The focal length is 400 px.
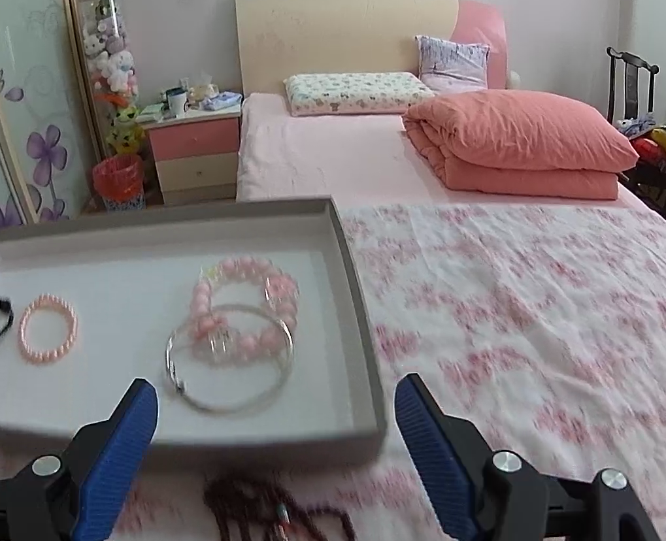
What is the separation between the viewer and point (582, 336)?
0.238 meters

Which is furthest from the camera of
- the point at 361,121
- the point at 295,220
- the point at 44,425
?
the point at 361,121

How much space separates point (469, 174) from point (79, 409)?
3.580ft

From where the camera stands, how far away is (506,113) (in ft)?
3.382

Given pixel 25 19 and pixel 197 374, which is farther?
pixel 25 19

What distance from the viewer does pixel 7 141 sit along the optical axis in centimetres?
109.0

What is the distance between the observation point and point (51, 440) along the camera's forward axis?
0.138 metres

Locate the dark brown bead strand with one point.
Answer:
[278, 534]

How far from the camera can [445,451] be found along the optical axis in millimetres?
80

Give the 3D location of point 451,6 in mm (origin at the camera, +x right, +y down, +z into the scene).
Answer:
(700, -1424, 1794)

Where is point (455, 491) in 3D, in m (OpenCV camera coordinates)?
(0.027, 0.045, 0.072)

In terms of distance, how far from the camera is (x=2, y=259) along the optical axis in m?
0.288

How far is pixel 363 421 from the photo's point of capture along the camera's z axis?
183 millimetres

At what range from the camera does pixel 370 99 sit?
5.297 ft

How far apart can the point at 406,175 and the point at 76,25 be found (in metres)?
1.870

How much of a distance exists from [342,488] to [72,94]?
2231 millimetres

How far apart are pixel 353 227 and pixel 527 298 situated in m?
0.157

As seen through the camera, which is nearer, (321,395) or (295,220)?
(321,395)
